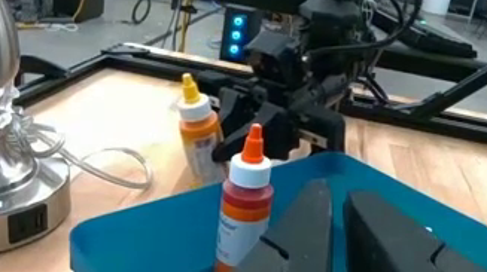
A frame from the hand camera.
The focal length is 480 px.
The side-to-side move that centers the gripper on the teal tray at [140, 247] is 11.8 centimetres left.
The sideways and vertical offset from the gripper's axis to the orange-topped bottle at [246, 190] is 4.6 centimetres left and 10.0 centimetres down.
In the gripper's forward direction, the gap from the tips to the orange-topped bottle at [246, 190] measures 19.1 centimetres.
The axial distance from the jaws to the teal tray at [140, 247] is 17.9 centimetres.
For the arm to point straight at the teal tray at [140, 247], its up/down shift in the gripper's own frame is 13.7 centimetres down.
